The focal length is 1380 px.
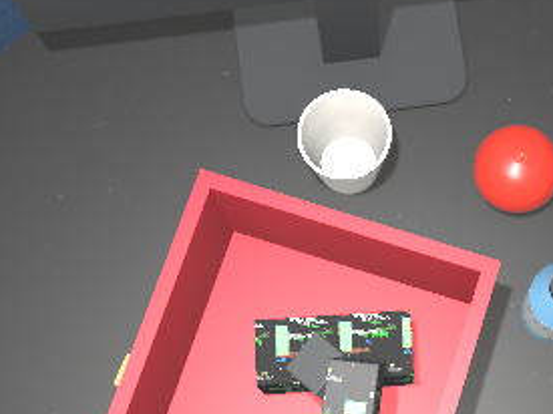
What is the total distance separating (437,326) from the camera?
50.47 inches

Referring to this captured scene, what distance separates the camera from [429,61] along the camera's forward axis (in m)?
1.336

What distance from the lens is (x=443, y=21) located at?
1344mm

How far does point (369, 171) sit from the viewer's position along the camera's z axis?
3.998 feet

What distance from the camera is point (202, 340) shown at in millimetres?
1299

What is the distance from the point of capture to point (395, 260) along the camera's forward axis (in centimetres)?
119.6

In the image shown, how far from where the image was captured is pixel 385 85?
1334 millimetres

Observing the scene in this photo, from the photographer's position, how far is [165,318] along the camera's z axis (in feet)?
3.785

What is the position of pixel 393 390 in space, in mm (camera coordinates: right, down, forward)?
(107, 169, 1272)

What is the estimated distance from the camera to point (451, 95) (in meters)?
1.326

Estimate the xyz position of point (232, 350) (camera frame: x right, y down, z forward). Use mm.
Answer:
(-39, 132, 1294)
